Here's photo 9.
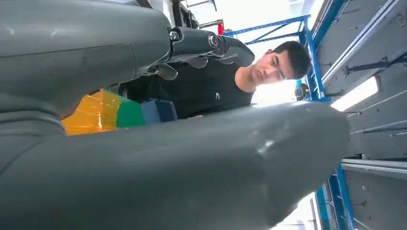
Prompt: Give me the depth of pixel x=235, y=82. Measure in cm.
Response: 110.3

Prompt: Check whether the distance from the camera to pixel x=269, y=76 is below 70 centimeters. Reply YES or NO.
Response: NO.

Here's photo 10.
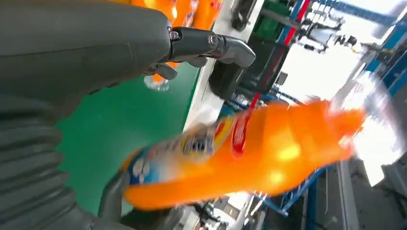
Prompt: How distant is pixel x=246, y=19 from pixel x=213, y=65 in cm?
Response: 25.6

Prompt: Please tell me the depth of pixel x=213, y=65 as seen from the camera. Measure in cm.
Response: 100.6

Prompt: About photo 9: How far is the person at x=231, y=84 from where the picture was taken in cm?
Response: 110.1

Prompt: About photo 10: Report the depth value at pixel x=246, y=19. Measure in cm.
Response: 95.0

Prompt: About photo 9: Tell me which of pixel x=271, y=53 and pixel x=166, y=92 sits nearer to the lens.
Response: pixel x=271, y=53

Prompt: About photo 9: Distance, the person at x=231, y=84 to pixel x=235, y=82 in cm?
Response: 2.2

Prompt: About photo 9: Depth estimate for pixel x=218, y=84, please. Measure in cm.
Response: 109.7

